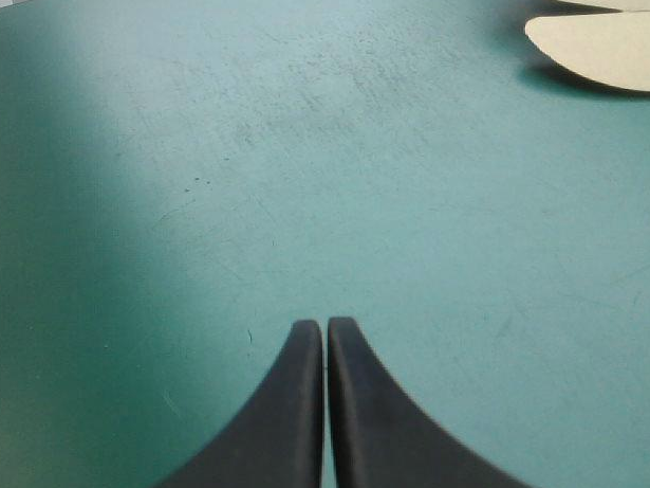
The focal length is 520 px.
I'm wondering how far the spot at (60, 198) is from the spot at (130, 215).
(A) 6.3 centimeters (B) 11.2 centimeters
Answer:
A
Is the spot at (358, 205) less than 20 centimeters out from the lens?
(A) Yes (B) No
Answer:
B
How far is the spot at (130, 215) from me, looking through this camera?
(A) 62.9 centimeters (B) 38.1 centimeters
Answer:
B
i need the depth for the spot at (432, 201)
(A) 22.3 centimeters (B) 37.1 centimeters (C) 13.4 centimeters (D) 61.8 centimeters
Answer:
B
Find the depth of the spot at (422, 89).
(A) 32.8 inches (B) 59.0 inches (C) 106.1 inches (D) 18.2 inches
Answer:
D
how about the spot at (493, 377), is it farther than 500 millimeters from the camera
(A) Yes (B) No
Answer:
B
